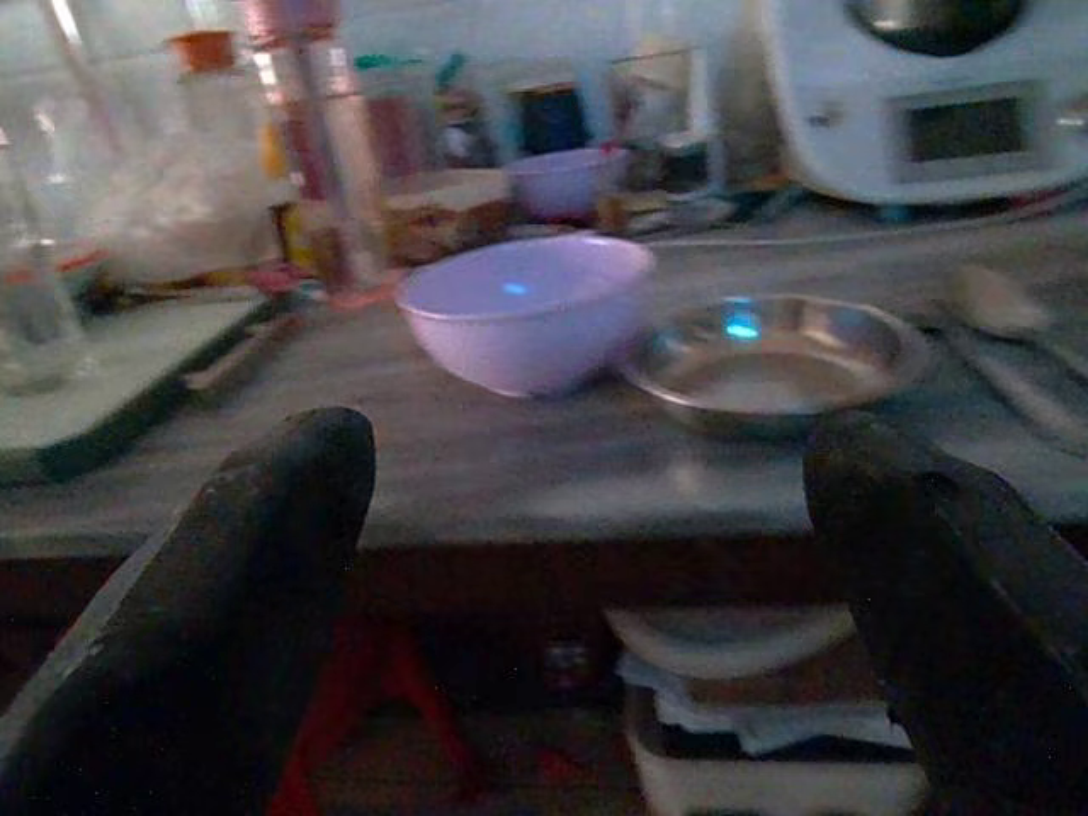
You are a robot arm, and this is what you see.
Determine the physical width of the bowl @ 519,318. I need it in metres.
My estimate is 0.120m.
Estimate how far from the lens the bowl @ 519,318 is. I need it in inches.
Roughly 13.1in from the viewpoint.
